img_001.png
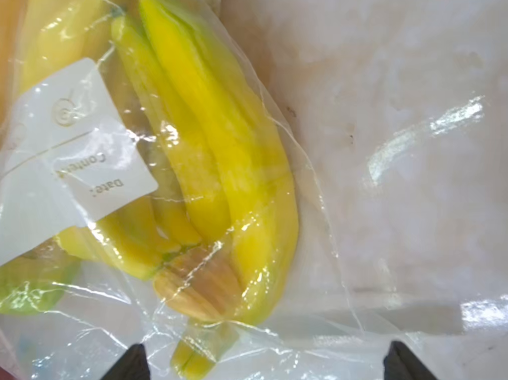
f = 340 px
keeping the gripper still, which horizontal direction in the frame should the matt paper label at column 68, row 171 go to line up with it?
Right
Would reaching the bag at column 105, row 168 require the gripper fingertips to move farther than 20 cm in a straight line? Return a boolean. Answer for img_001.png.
False
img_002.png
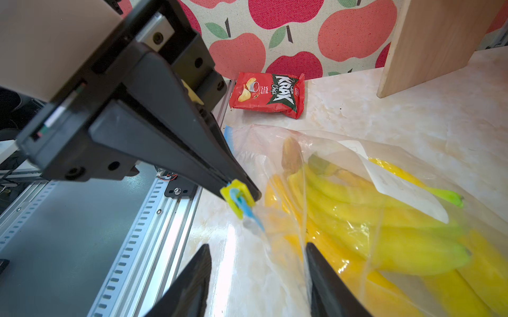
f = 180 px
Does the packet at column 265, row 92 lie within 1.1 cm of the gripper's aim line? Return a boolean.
False
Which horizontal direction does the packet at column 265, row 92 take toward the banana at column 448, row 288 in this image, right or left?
Right
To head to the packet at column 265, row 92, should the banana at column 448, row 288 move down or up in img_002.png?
Up
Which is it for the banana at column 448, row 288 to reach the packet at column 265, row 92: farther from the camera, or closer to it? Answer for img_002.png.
Farther
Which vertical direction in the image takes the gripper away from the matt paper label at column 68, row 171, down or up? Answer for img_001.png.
Down
